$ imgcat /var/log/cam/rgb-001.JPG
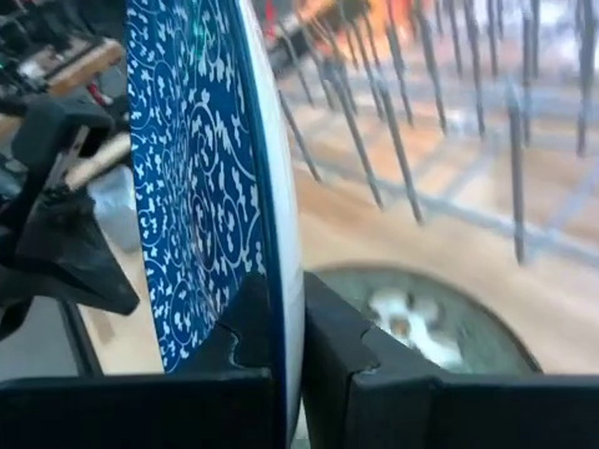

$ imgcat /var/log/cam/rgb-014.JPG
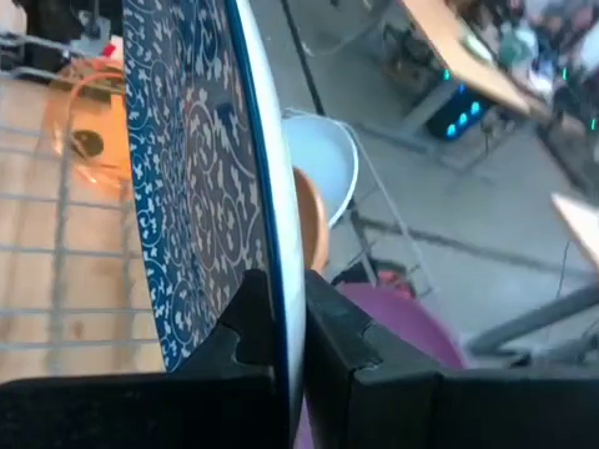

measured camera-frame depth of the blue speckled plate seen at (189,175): 14.7 cm
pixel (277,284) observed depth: 7.5 cm
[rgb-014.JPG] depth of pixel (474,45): 284.1 cm
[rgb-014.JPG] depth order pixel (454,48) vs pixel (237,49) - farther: pixel (454,48)
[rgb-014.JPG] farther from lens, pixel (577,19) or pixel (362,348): pixel (577,19)
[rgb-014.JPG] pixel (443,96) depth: 283.5 cm
